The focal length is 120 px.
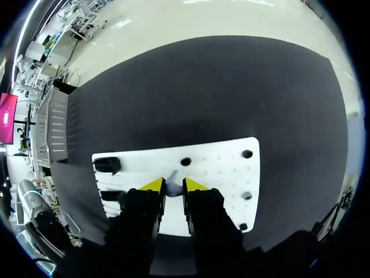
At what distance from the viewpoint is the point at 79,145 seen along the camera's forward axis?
23.7 centimetres

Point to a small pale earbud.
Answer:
(172,178)

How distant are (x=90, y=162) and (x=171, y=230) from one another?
22.0 cm

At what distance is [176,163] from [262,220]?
0.183 metres

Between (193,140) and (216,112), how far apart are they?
0.049 meters

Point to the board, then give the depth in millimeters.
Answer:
(222, 165), 149 millimeters

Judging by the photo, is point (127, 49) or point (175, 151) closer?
point (175, 151)

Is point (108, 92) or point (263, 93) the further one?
point (108, 92)

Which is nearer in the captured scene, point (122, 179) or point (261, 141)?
point (261, 141)

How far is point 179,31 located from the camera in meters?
0.176

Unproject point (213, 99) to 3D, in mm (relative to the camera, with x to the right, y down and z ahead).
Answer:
(49, -49, 159)

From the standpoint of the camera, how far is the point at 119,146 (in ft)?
0.647

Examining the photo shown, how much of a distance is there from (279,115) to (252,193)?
12.0 cm

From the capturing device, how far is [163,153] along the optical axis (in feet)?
0.556

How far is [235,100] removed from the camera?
0.494 feet

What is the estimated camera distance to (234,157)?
5.69 inches

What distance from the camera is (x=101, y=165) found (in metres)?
0.171

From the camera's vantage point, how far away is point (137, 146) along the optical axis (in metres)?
0.187

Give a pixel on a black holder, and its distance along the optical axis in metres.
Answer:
(108, 165), 0.169 metres

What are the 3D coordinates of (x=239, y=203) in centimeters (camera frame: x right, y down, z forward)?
(8.8, 9.7, 14.0)
